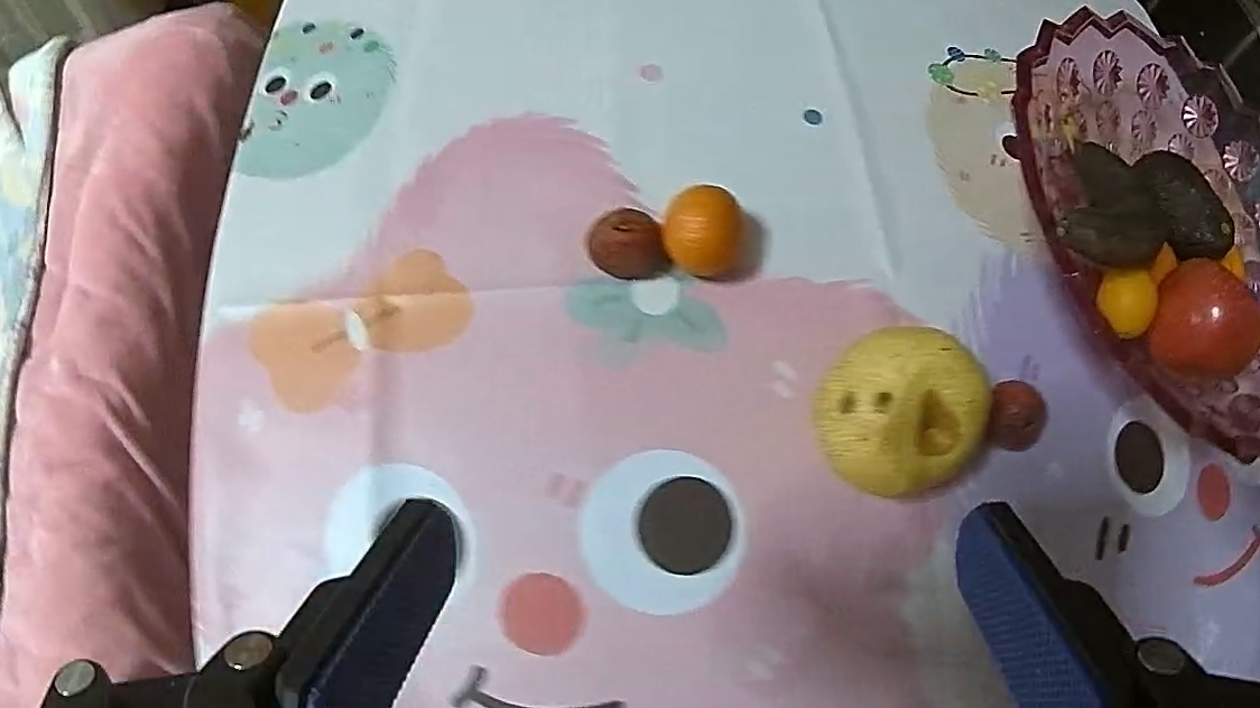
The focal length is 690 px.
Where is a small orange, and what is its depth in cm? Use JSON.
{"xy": [704, 225], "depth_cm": 29.0}
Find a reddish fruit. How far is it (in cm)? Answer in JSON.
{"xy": [1208, 326], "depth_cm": 25.8}
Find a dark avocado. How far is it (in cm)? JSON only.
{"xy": [1196, 225], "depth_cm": 30.4}
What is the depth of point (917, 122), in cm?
37.0
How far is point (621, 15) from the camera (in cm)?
37.2
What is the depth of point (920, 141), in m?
0.365
